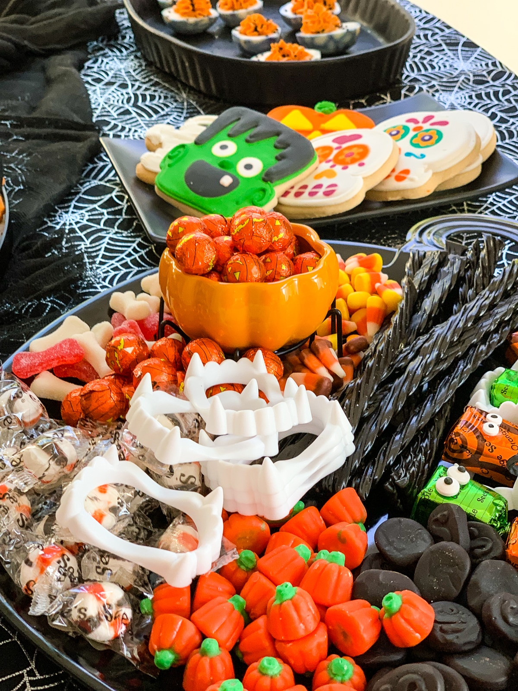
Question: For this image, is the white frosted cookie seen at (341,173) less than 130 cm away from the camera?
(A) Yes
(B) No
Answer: (A)

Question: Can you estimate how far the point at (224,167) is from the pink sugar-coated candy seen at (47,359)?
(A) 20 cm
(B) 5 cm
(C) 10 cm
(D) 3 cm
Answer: (A)

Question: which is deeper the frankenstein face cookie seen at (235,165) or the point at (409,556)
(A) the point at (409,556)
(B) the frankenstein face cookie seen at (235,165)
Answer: (B)

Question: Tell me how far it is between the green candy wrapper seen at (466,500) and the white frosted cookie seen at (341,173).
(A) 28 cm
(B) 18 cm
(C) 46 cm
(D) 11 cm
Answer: (A)

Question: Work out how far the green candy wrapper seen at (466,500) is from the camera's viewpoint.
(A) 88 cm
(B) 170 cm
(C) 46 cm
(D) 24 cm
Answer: (C)

